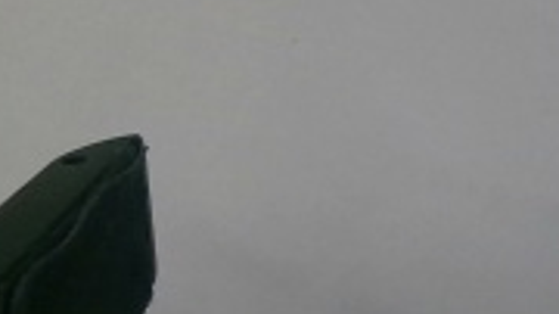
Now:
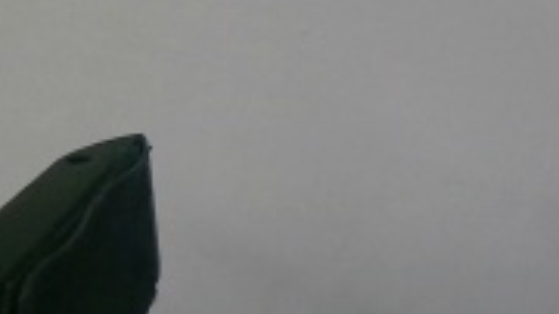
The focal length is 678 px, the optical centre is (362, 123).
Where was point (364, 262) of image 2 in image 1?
[358, 265]
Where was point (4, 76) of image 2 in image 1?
[0, 83]
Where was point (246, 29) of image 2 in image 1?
[241, 35]
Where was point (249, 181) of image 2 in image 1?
[244, 186]
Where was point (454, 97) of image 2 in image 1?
[448, 101]
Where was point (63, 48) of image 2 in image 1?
[59, 55]
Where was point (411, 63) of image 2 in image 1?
[405, 68]
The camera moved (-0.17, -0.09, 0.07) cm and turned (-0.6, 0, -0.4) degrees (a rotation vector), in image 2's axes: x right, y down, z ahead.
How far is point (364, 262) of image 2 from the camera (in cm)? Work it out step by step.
Match in image 1: (358, 265)
Lens distortion: small
With the camera's turn undone = (358, 265) rotated by (0.6, 0, 0.4) degrees = (357, 258)
Shift in x = 357 - 364 = -7 px, too small to triangulate
Depth: about 14.1 cm
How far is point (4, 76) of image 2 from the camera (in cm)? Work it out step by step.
Match in image 1: (0, 83)
Lens distortion: small
With the camera's turn undone = (0, 83) rotated by (0.6, 0, 0.4) degrees = (0, 73)
Shift in x = 0 - 4 = -4 px, too small to triangulate
Depth: about 19.0 cm
